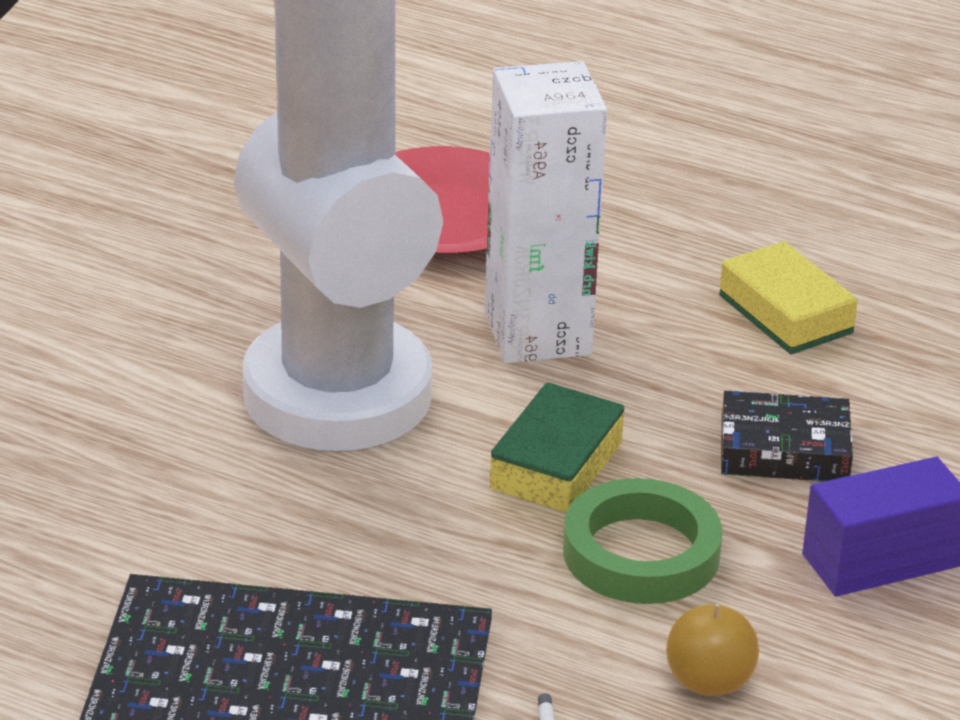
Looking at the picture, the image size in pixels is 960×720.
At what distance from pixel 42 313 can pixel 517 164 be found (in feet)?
1.335

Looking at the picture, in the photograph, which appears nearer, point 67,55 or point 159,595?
point 159,595

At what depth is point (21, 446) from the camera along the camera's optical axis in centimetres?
200.4

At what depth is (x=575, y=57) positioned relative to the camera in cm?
250.7

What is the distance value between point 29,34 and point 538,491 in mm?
817

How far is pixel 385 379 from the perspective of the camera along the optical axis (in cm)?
202.5

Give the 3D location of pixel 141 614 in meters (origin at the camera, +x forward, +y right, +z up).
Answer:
(1.840, -0.226, -0.170)

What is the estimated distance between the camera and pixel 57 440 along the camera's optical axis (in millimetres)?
2011

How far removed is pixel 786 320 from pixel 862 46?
50.9 cm

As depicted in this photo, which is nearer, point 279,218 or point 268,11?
point 279,218

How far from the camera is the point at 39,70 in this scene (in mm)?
2460

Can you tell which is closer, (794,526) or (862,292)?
(794,526)

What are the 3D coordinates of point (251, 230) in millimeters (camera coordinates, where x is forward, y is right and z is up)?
(2252, -186, 106)

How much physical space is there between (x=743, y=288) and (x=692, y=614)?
434 mm

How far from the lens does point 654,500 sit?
1.942 metres

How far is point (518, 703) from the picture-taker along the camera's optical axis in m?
1.792

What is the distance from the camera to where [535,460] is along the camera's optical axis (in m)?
1.950
